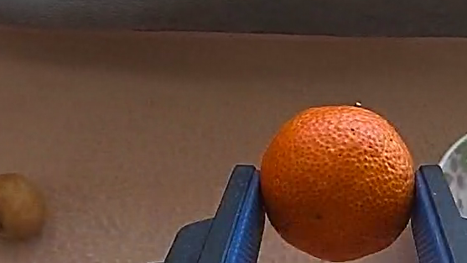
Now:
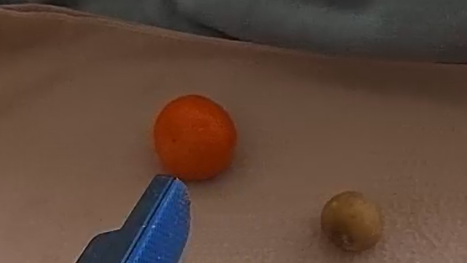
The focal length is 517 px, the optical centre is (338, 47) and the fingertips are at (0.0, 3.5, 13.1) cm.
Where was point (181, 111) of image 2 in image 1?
out of view
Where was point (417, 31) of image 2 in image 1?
out of view
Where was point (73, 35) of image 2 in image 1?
out of view
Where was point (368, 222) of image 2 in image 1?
[17, 206]
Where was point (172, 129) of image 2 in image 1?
out of view
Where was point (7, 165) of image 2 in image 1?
out of view
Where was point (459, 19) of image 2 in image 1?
out of view
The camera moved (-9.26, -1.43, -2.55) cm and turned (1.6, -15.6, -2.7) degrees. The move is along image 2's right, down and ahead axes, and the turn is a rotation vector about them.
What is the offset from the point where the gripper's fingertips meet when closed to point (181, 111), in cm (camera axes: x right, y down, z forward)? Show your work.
Match in image 1: out of view, so can't triangulate
Depth by eye: about 23.4 cm
Right of the camera: about -7.4 cm
Down from the camera: about 3.0 cm
Offset = (right, down, depth) - fingertips = (-7.4, 3.0, 23.4) - (0.0, 3.5, 13.1) = (-7.4, -0.5, 10.3) cm
Would closing now pinch that exact spot? no
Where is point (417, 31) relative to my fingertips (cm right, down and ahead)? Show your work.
Match in image 1: out of view, so can't triangulate
Depth by eye: about 29.3 cm
Right of the camera = (x - centre x) * depth / focal length = (417 - 338) * 29.3 / 517 = 4.5 cm
Down from the camera = (y - centre y) * depth / focal length = (31 - 47) * 29.3 / 517 = -0.9 cm
Offset = (right, down, depth) - fingertips = (4.5, -0.9, 29.3) - (0.0, 3.5, 13.1) = (4.5, -4.4, 16.2) cm
Would closing now pinch that exact spot? no
